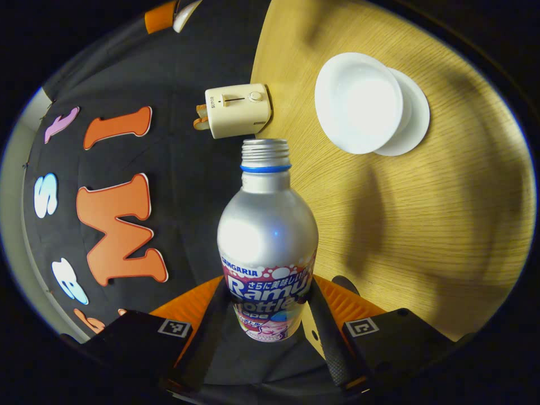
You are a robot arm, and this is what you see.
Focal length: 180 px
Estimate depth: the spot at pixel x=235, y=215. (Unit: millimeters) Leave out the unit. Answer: 92
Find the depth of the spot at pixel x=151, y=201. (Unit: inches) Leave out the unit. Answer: 17.0
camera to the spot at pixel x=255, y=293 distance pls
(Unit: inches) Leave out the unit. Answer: 3.6
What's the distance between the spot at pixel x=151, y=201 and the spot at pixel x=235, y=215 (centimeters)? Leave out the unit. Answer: 46.8
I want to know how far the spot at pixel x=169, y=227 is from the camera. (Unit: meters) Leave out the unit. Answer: 0.441
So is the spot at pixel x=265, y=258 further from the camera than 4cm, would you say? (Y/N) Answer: Y
